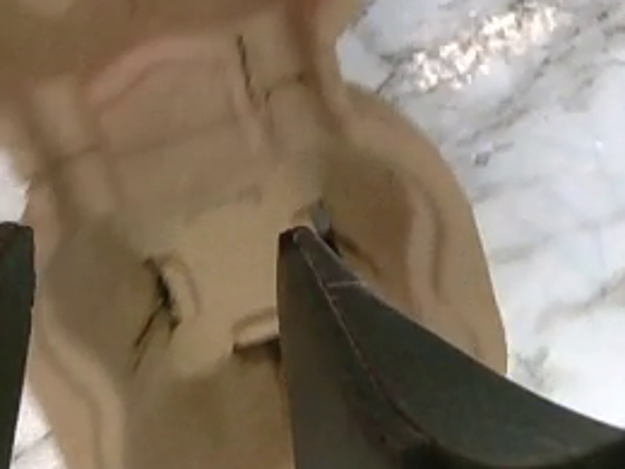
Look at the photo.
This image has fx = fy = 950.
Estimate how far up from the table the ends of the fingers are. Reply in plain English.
To bring its tips level with the table, the hand must descend 11.6 cm.
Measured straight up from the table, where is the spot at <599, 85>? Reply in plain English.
Relative to the table, the height of the spot at <599, 85> is 0.0 cm.
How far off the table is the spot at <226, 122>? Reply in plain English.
The spot at <226, 122> is 7.1 cm above the table.
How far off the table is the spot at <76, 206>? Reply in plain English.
Relative to the table, the height of the spot at <76, 206> is 6.4 cm.
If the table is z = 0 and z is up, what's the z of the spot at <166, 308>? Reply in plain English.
Relative to the table, the height of the spot at <166, 308> is 2.7 cm.
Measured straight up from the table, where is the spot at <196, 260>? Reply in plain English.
The spot at <196, 260> is 2.6 cm above the table.
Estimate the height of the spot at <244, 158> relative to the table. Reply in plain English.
Relative to the table, the height of the spot at <244, 158> is 7.1 cm.
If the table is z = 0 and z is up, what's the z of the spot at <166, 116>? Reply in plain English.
Measured up from the table, the spot at <166, 116> is at 7.1 cm.
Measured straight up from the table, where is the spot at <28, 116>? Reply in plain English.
Measured up from the table, the spot at <28, 116> is at 6.5 cm.
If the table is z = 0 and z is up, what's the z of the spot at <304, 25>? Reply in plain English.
Relative to the table, the height of the spot at <304, 25> is 6.7 cm.
